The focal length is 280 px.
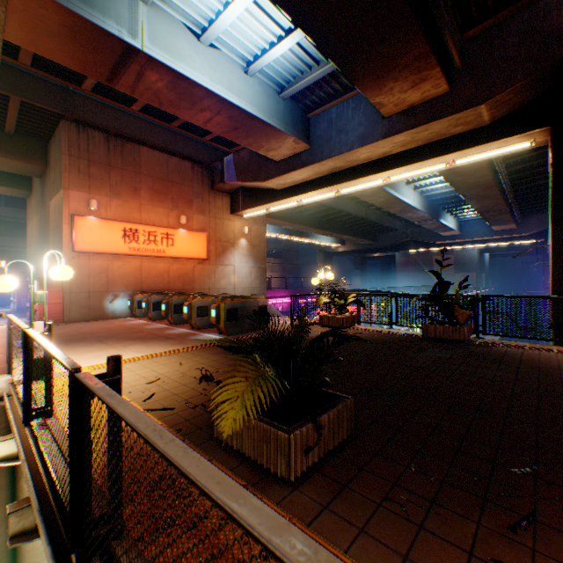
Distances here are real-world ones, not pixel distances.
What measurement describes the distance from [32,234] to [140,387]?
68.6 feet

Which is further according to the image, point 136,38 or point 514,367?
point 136,38

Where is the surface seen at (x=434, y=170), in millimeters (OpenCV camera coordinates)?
(6248, -4555, 11523)

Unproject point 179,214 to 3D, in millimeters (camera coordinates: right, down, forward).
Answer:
(-5842, -3836, 16047)

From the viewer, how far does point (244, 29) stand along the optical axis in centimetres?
830

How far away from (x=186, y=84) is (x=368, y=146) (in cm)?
662

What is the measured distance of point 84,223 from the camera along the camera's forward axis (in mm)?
12562

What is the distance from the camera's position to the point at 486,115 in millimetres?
8828

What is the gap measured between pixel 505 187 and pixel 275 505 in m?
25.1

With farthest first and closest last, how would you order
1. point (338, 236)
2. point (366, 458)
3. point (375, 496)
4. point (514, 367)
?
1. point (338, 236)
2. point (514, 367)
3. point (366, 458)
4. point (375, 496)

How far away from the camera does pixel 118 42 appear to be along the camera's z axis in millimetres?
6977

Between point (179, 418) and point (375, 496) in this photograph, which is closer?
point (375, 496)

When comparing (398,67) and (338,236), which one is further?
(338,236)

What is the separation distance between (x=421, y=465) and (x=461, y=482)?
31 centimetres

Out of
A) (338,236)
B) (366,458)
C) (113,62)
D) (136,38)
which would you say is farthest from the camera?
(338,236)

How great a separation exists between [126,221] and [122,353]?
9.44m

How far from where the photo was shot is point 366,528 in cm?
192

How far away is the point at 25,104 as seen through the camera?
12.0 meters

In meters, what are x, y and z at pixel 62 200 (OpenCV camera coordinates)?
(-9.54, -3.55, 12.29)

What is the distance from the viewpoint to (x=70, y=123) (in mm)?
12375

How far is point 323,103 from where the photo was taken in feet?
38.6

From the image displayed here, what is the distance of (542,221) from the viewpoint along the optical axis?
101ft

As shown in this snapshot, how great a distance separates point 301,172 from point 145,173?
8181 millimetres
